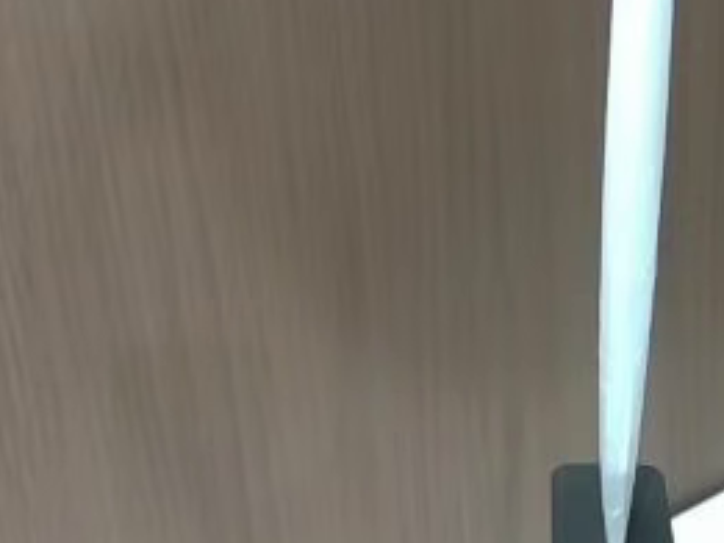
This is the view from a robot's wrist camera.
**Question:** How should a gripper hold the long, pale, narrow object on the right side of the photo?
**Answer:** Gently, without squeezing hard

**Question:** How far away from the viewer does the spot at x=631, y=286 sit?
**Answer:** 6.0 in

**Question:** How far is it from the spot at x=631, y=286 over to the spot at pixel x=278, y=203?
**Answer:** 9.4 in

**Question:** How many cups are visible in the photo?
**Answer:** None

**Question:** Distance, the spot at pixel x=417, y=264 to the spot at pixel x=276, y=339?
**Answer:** 2.4 in

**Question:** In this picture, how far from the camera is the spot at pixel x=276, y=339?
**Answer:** 15.5 in

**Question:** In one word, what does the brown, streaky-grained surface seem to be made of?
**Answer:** Wood

